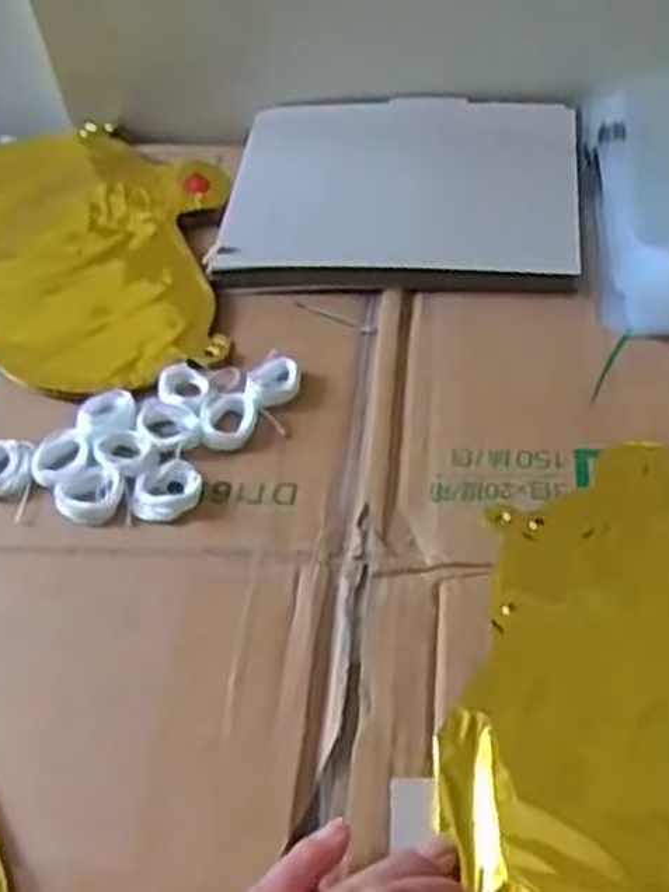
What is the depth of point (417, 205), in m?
0.582
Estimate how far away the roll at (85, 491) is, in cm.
44.4
